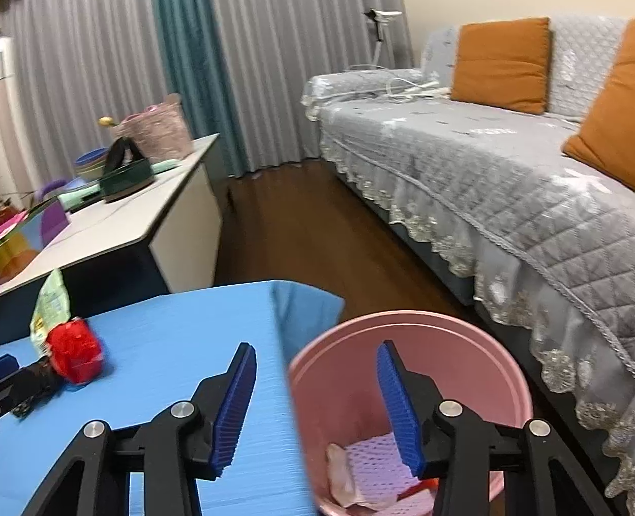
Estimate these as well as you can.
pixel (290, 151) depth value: 214.2 cm
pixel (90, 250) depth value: 35.4 cm
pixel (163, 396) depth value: 25.5 cm
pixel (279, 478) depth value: 17.9 cm
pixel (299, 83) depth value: 191.0 cm
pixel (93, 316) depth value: 37.1 cm
